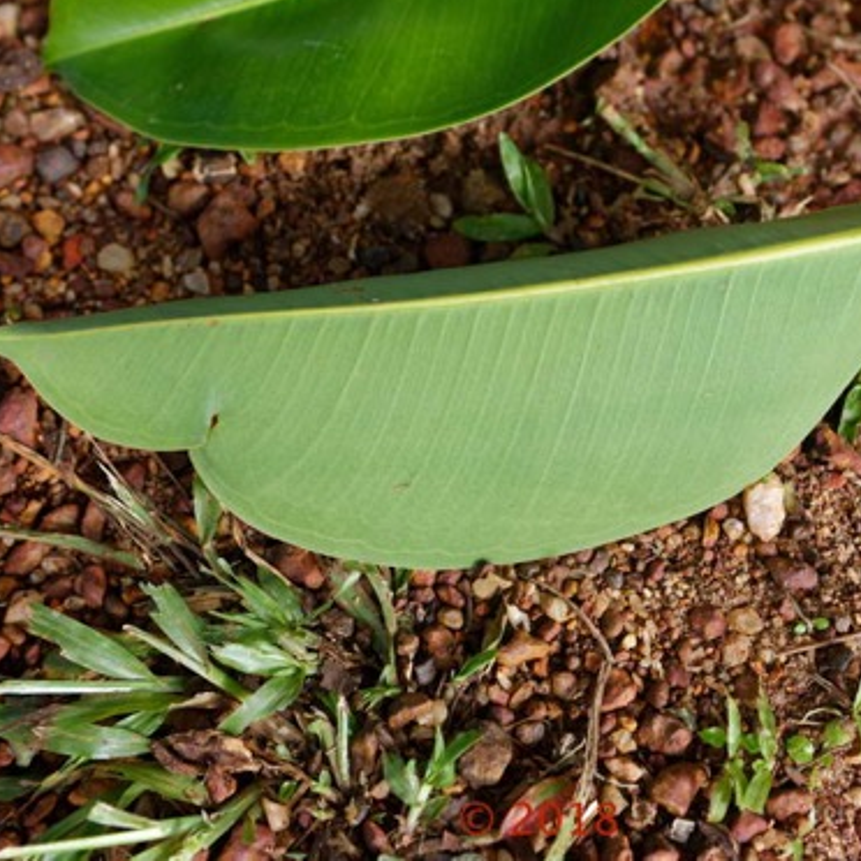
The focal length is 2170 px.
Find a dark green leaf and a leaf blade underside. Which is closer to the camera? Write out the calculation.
Dark green leaf: at (528, 184), depth ≈ 36.5 cm
Leaf blade underside: at (512, 383), depth ≈ 32.5 cm
Comparison: 32.5 < 36.5
Answer: leaf blade underside
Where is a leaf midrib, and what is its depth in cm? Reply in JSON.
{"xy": [572, 285], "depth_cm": 32.3}
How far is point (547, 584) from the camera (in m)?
0.344
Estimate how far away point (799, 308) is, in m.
0.329
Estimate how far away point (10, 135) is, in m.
0.370
